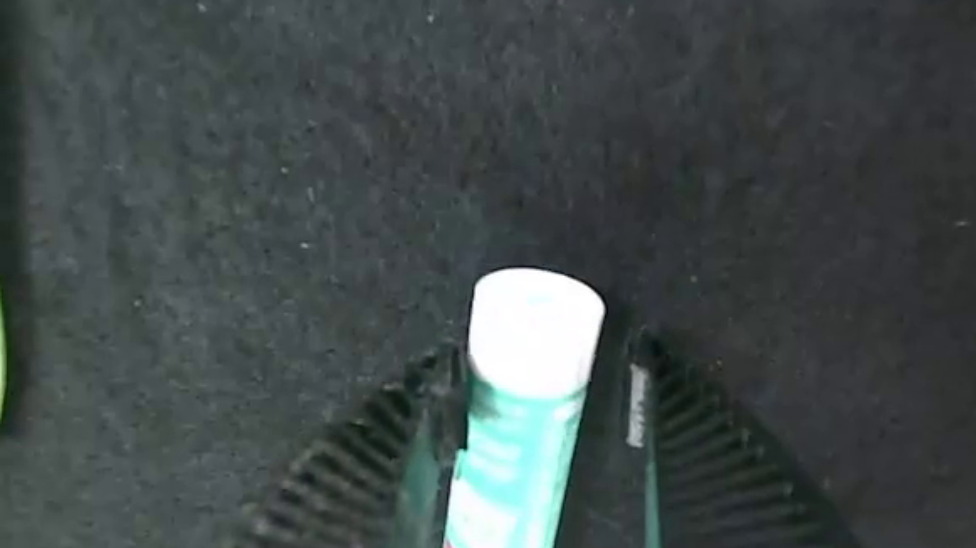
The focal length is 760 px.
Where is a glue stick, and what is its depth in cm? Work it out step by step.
Pixel: (513, 459)
Edge pixels: (454, 468), (566, 483)
Apparent size = √((566 − 454)² + (483 − 468)²) = 113 px
Actual size ≈ 1.9 cm
Distance = focal length × actual size ÷ apparent size = 760 × 1.9 ÷ 113 = 12.8 cm
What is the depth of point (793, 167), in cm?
11.4
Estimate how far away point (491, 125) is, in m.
0.11
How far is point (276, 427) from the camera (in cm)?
13.6
